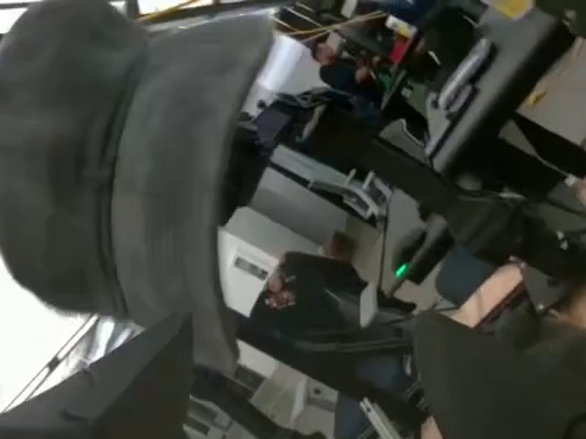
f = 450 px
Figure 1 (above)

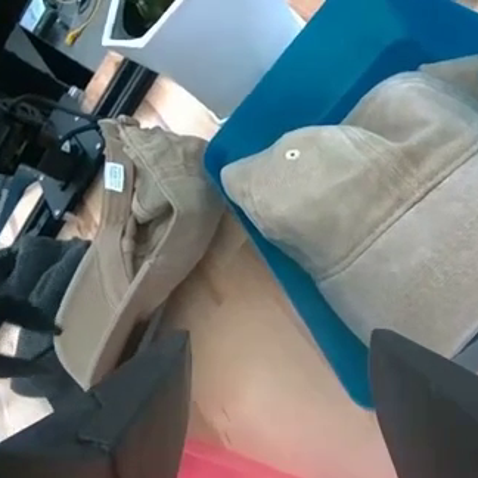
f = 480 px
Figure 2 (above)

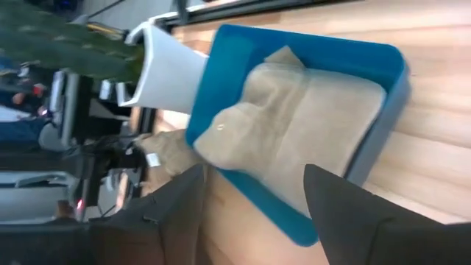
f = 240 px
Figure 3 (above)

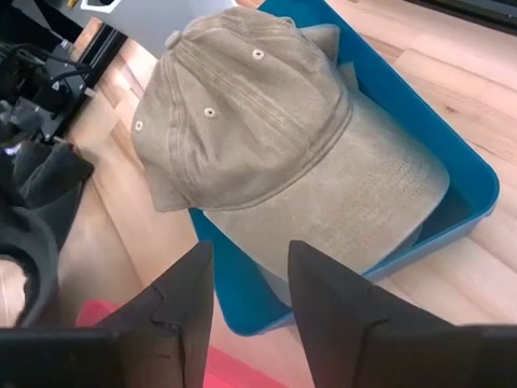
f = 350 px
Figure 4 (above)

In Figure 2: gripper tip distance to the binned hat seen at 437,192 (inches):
6.3
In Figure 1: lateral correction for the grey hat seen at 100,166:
left
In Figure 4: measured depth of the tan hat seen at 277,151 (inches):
9.1
